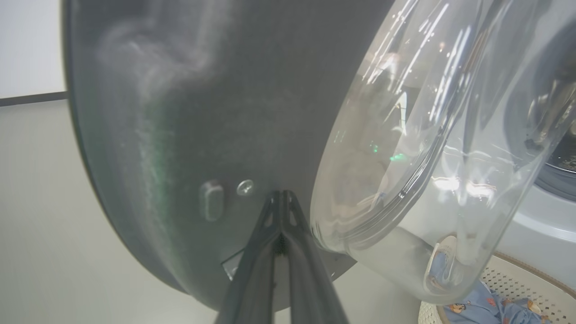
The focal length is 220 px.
Prompt: Estimate the distance from the camera to pixel <534, 194>. I need it in cm. Roughly is fine. Leave out the unit.
Response: 37

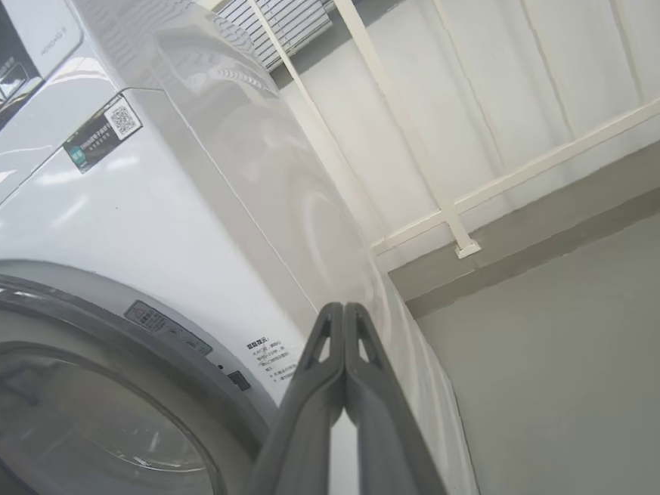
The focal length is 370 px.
Prompt: Estimate the distance from the camera to pixel <469, 91>. I need it in cm. Roughly is fine. Leave out the unit.
Response: 101

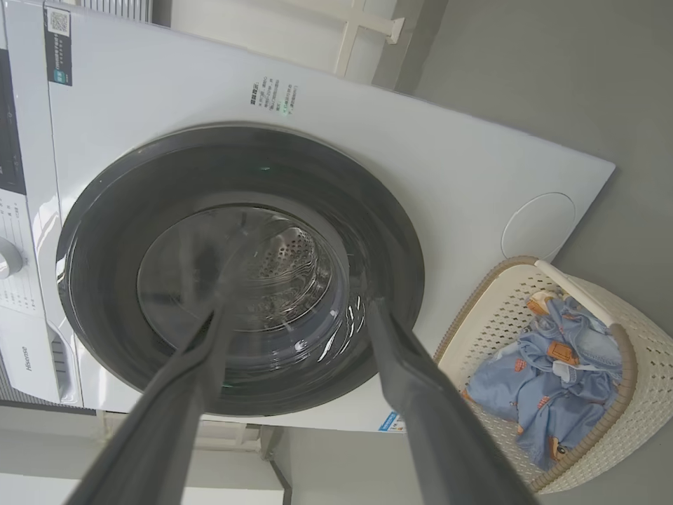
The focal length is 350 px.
Prompt: Estimate the distance from the camera to pixel <331, 217>. I need it in cm. Roughly is fine. Leave out the unit.
Response: 41

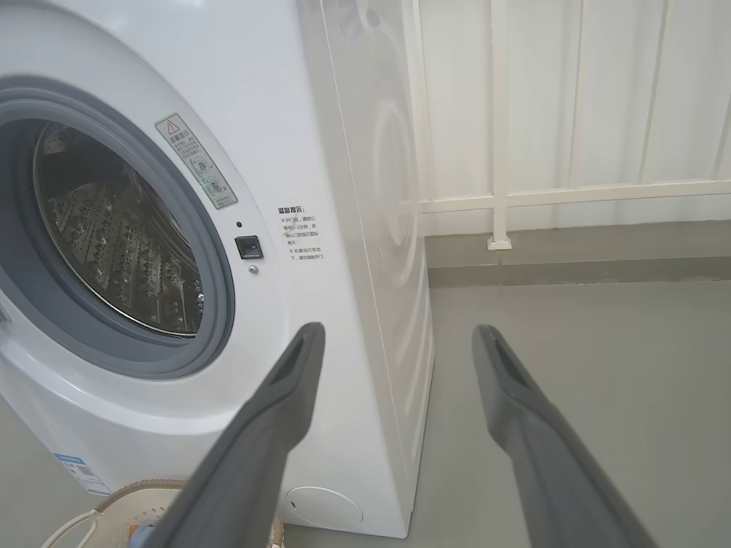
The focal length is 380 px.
Prompt: Estimate the distance from the camera to pixel <32, 277>. I need it in cm. Roughly is fine. Leave out the unit.
Response: 46

